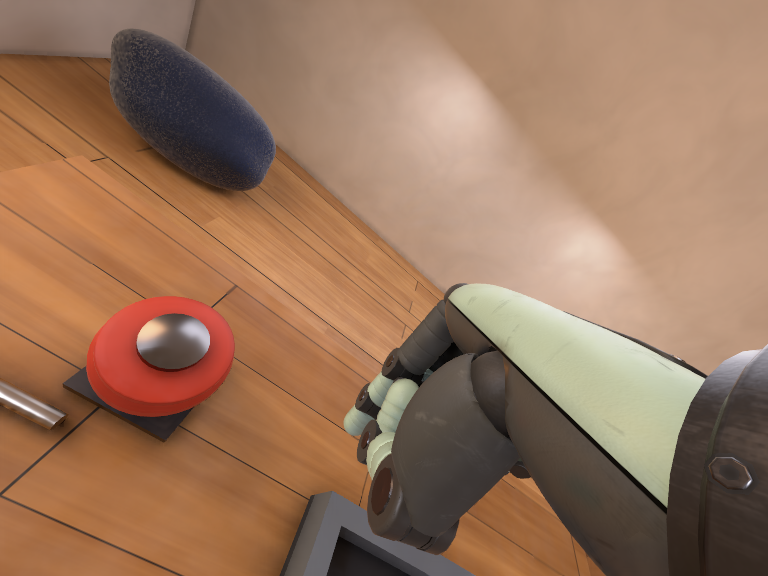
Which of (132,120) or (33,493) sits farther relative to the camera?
(132,120)

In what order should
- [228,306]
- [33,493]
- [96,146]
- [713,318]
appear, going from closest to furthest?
[33,493] < [228,306] < [96,146] < [713,318]

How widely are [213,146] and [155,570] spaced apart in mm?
1469

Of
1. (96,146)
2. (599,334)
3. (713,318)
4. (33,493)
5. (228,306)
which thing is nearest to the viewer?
(599,334)

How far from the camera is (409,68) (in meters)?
1.642

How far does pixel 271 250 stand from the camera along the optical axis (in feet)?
5.023

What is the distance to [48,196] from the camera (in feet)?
1.213

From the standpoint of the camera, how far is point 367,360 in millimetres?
1542

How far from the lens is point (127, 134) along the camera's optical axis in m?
1.357

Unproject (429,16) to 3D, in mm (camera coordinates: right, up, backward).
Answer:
(236, 1406, -1495)

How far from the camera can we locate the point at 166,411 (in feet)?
0.905

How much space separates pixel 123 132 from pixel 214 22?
984 mm

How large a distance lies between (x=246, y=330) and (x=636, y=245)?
93.54 inches

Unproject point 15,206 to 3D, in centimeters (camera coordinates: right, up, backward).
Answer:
(-43.7, 9.7, -34.3)

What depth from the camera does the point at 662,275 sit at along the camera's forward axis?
1.951m

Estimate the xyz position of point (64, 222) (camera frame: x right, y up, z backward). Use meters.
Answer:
(-0.404, 0.083, -0.365)

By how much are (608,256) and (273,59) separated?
252.0cm

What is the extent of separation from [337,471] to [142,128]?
5.263 ft

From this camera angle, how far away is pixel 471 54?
1541 mm

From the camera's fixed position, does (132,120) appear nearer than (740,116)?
Yes

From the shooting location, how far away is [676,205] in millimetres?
1703

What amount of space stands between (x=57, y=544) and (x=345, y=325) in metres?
1.338

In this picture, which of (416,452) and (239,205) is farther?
(239,205)
